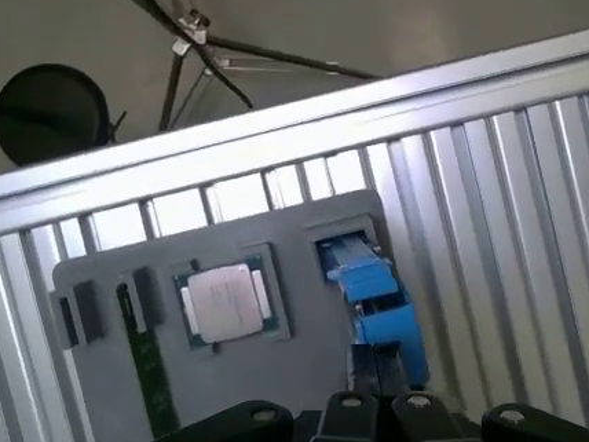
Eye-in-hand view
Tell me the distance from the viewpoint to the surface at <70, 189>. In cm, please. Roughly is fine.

35

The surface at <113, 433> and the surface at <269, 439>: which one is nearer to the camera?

surface at <269, 439>

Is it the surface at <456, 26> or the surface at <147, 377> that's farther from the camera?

surface at <456, 26>

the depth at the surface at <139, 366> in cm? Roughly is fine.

32

